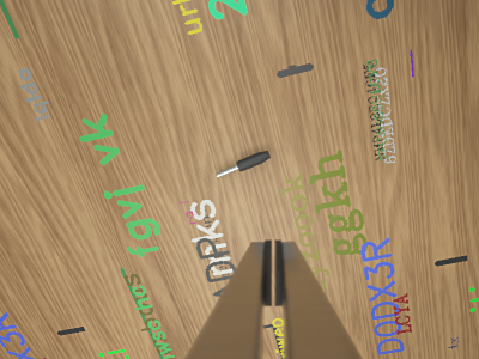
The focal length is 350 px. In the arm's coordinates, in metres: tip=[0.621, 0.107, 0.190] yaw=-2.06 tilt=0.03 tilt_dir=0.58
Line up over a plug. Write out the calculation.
Plug: pixel (247, 163)
Where the gripper would land: (279, 143)
Error right in the image ~ -0.023 m
Error up in the image ~ -0.012 m
Image right, in the arm's axes = (cos(yaw), sin(yaw)) = (cos(-2.06), sin(-2.06)) = (-0.470, -0.883)
Image up, in the arm's axes = (-sin(yaw), cos(yaw)) = (0.883, -0.470)
Move = error right * image right + error up * image up = -0.023 * (-0.470, -0.883) + (-0.012) * (0.883, -0.470) = (0.000, 0.026) m
Target = tip + move = (0.621, 0.107) + (0.000, 0.026) = (0.621, 0.133) m
Distance to move = sqrt(0.000**2 + 0.026**2) = 0.026 m
Lined up already (within 0.02 m)? 0.026 >= 0.02, so no
